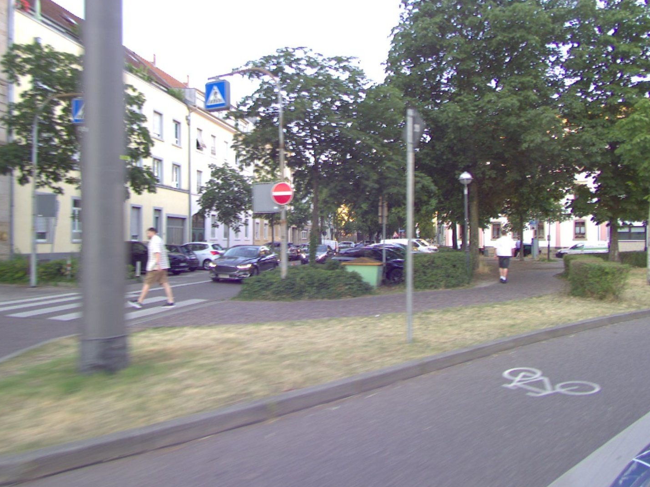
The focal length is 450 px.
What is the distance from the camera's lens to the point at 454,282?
14.0 metres

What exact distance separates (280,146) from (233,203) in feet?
45.0

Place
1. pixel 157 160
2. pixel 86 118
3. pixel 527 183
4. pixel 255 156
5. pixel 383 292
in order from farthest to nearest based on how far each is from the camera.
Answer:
pixel 157 160
pixel 527 183
pixel 255 156
pixel 383 292
pixel 86 118

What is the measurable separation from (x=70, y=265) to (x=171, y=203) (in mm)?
17292

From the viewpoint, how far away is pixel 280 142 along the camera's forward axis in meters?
14.2

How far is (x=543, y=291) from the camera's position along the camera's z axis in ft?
41.1

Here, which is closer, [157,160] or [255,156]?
[255,156]

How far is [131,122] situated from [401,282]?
1163cm

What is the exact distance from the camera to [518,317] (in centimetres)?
821

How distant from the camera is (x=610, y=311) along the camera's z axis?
8.65 m

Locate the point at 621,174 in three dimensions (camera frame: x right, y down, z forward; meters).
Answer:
(11.51, -2.60, 18.68)

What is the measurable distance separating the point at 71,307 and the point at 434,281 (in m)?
9.95

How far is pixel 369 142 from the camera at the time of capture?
12.8m

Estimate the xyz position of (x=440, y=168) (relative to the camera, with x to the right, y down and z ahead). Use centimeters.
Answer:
(496, -313, 2001)

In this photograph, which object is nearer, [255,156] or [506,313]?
[506,313]

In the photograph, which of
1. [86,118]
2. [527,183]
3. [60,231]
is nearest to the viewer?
[86,118]

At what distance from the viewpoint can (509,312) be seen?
29.0ft

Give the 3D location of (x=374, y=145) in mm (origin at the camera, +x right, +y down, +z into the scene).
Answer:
(1358, -2627, 12594)

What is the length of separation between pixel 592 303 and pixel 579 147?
1097cm

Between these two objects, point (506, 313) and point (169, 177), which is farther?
point (169, 177)

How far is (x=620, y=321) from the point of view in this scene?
824cm

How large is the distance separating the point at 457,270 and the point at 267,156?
23.6 feet

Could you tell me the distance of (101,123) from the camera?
14.1ft
